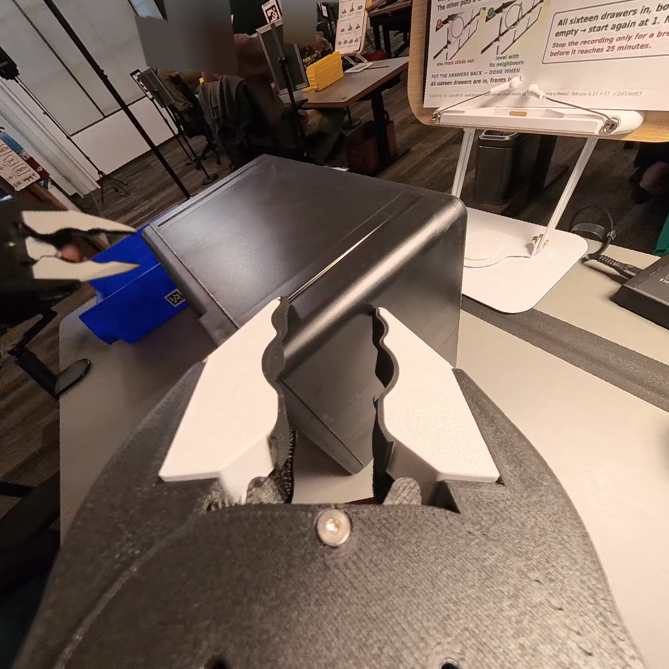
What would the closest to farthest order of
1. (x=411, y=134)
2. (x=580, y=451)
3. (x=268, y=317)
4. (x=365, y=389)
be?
(x=268, y=317) < (x=365, y=389) < (x=580, y=451) < (x=411, y=134)

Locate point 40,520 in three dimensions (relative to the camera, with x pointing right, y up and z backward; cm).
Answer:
(-50.4, -32.0, -48.2)

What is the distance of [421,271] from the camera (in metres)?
0.167

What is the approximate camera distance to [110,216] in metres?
4.128

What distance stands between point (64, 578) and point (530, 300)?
0.425 metres

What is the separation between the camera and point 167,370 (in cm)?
47.4

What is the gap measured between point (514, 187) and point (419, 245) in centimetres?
213.9

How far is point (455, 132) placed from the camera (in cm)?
254.6

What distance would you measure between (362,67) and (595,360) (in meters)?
3.039

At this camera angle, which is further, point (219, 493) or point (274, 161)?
point (274, 161)

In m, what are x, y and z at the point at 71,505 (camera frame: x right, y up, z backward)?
(-0.347, -0.226, -0.370)

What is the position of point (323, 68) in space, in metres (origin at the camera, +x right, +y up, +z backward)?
(-0.090, 2.122, -2.242)

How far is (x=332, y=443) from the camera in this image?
209 millimetres

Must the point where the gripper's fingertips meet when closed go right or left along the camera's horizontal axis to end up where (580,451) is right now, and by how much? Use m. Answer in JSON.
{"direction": "right", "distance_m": 0.221}

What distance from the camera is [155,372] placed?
0.479 meters

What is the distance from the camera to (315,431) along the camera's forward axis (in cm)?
18.5

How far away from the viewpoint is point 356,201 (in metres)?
0.195

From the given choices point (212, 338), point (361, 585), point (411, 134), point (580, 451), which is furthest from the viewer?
point (411, 134)

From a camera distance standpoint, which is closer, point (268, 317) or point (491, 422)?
point (491, 422)

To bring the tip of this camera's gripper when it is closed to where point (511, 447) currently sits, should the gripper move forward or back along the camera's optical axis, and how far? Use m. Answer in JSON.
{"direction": "back", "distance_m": 0.083}

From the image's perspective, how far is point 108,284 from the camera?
1.993ft

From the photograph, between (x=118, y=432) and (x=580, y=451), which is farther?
(x=118, y=432)

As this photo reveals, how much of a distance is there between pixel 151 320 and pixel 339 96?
7.630 feet

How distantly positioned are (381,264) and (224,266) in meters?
0.110

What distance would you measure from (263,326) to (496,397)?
0.281 metres

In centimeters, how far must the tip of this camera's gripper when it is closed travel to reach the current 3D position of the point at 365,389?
7.1

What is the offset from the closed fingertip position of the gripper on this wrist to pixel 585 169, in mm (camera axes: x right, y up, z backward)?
(1553, 1003, -1581)
